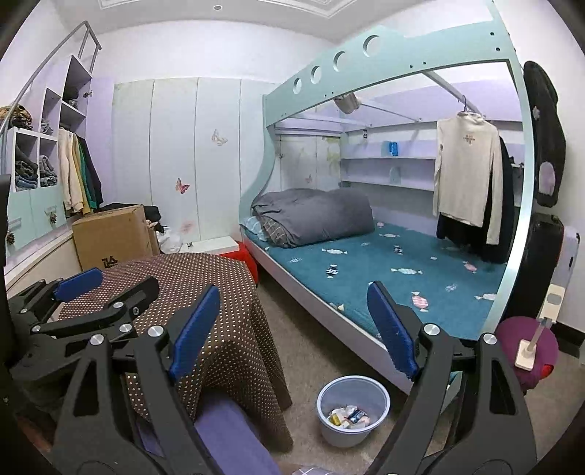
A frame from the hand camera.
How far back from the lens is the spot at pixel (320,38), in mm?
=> 1960
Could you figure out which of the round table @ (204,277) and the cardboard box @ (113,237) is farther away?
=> cardboard box
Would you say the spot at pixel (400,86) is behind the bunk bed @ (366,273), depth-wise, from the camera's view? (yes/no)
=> yes
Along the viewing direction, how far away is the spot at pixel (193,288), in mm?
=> 502
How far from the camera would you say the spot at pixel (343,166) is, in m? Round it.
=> 2.43
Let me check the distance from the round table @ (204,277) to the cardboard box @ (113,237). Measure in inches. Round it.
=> 32
